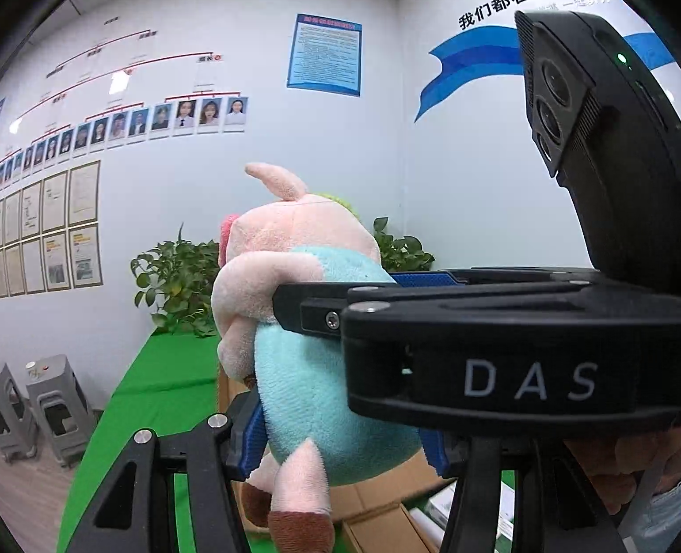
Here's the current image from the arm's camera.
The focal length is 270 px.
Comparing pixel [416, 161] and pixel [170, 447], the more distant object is pixel [416, 161].
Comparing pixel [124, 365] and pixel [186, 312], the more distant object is pixel [124, 365].
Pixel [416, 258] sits 1193 millimeters from the camera.
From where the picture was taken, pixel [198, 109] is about 1026 millimeters away.
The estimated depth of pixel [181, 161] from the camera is 1061 millimeters.
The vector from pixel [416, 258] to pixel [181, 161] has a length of 1218 millimeters.
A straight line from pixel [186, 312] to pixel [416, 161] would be 1277 millimeters long.
